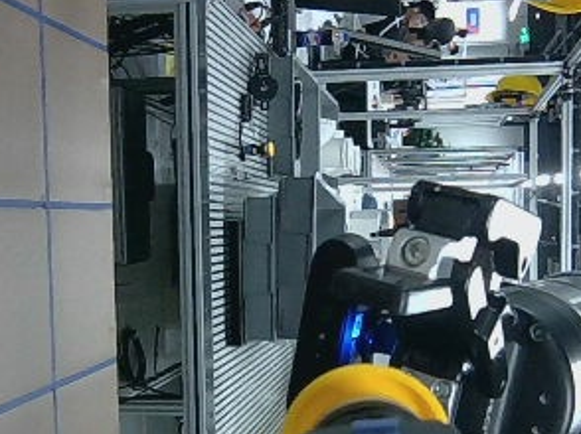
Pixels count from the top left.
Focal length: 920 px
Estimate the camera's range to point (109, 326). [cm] 141.6
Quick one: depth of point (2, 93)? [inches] 43.4
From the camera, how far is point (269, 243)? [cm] 222.5
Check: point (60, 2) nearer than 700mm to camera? No.
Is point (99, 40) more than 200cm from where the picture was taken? No.
